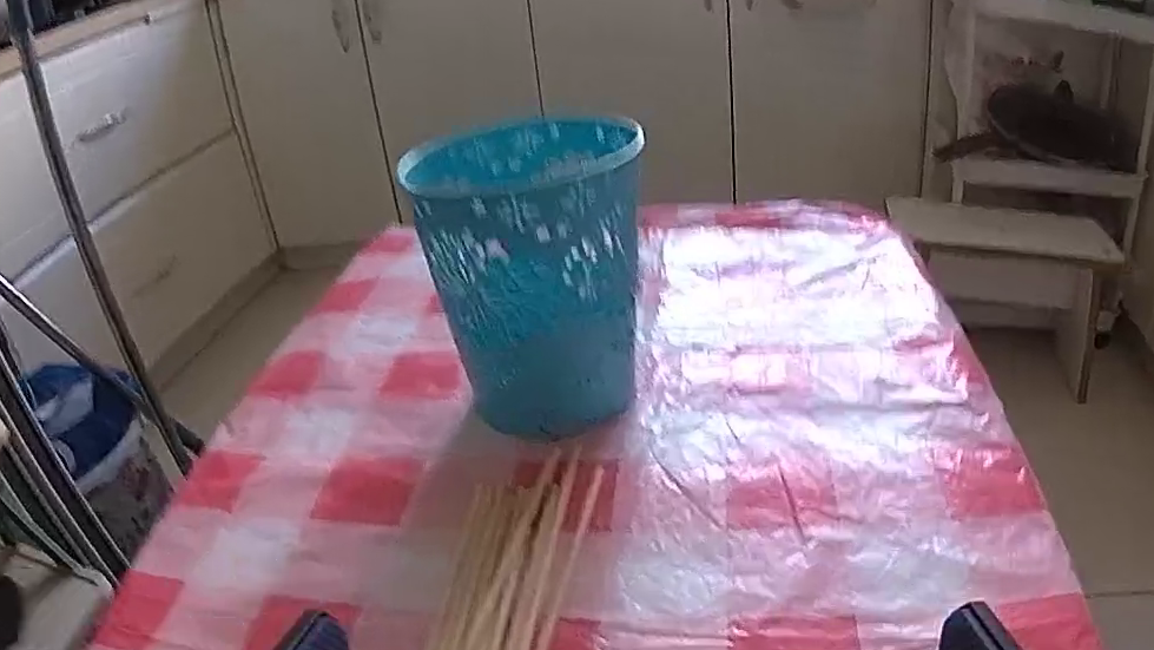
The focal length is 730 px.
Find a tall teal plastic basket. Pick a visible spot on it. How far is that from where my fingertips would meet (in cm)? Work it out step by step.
Where the fingertips would meet: at (651, 614), depth ~ 12.9 cm
Tall teal plastic basket: at (525, 212), depth ~ 32.2 cm
Ahead = object depth - fingertip depth = 32.2 - 12.9 = 19.3 cm
Right of the fingertips ~ -5.7 cm
Down from the fingertips ~ -12.9 cm
Straight-line distance = sqrt(ahead**2 + right**2 + down**2) = sqrt(19.3**2 + (-5.7)**2 + (-12.9)**2) = 23.9 cm
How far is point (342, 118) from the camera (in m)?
1.377
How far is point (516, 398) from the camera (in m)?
0.399
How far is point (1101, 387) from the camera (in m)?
1.053
